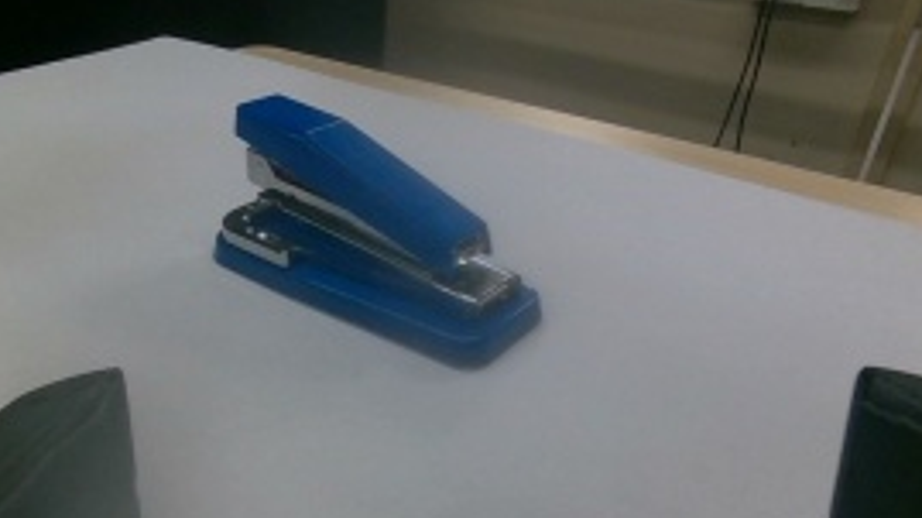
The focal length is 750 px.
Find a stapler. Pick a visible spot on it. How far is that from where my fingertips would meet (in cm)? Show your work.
Where the fingertips would meet: at (475, 388), depth ≈ 11.2 cm
Stapler: at (354, 238), depth ≈ 27.5 cm
Forward = object depth − fingertip depth = 27.5 − 11.2 = 16.3 cm
Right of the fingertips ≈ -3.2 cm
Down from the fingertips ≈ -4.6 cm
Total distance = √(forward² + right² + down²) = √(16.3² + (-3.2)² + (-4.6)²) = 17.2 cm
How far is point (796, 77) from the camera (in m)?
1.313
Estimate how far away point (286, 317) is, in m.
0.272
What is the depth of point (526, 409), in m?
0.231
